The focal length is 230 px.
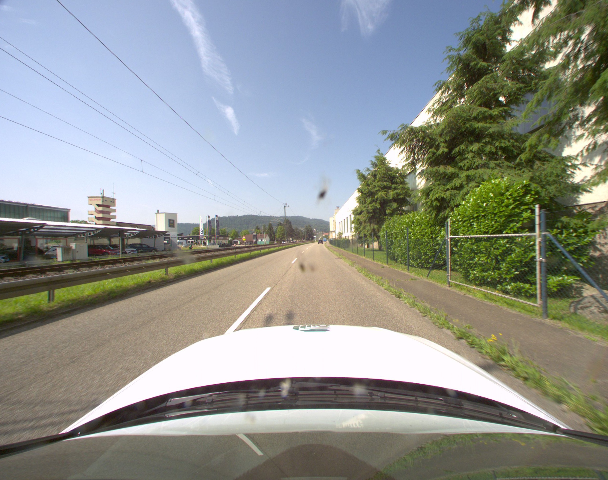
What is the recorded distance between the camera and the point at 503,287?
5.80 m

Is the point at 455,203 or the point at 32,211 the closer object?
the point at 455,203

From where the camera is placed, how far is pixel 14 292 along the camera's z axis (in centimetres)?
438

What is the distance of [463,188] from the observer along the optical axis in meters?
7.13

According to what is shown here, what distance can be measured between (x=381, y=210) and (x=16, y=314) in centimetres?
1810

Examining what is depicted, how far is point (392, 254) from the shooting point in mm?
12645

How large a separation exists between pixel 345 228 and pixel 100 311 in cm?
6038

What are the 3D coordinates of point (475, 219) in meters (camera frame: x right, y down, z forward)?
(4.48, -0.49, 6.09)

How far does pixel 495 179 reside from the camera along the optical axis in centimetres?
604

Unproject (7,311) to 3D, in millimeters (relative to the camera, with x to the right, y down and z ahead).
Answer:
(-5621, 1349, 4252)

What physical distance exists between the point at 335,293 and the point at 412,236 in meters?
5.50

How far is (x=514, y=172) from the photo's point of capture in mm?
7056

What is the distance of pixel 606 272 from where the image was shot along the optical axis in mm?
6916

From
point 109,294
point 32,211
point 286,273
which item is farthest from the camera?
point 32,211

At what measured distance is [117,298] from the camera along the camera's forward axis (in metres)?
5.99

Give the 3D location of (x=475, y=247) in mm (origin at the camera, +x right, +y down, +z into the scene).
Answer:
(4544, 240, 6179)

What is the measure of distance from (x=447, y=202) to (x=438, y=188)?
1.81 feet

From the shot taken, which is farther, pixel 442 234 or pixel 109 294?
pixel 442 234

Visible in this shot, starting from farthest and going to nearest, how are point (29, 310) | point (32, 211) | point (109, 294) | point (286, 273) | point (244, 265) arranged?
point (32, 211)
point (244, 265)
point (286, 273)
point (109, 294)
point (29, 310)

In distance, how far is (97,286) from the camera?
262 inches

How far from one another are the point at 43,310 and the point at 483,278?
10.1 metres

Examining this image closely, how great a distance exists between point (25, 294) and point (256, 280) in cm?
562

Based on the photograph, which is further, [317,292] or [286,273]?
[286,273]
